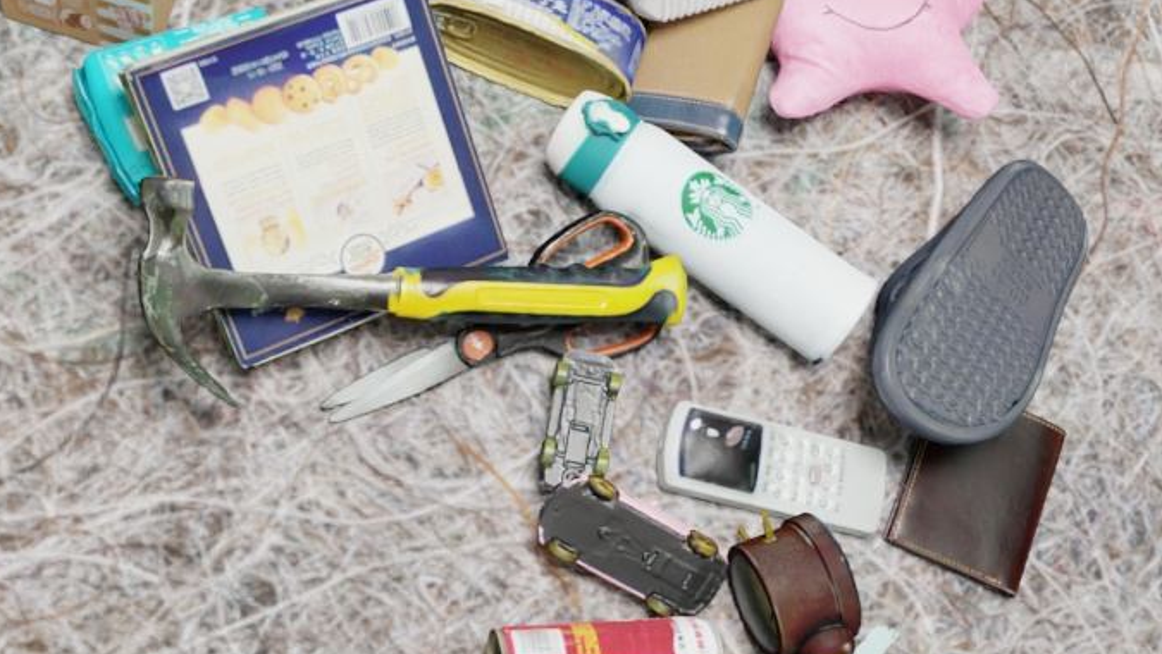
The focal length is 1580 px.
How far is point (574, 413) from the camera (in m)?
0.953
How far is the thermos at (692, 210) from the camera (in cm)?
100.6
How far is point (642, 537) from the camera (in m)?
0.934
